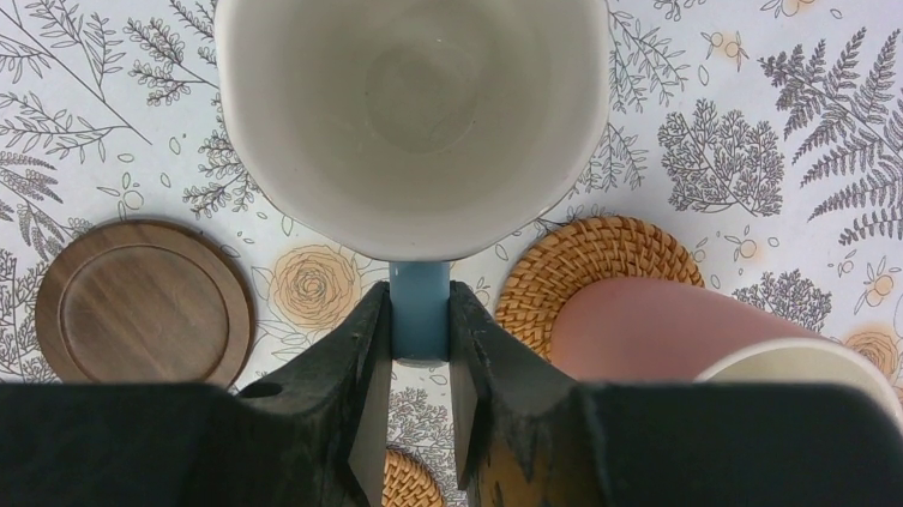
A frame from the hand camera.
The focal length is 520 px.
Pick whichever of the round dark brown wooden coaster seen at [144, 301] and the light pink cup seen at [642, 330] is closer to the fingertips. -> The light pink cup.
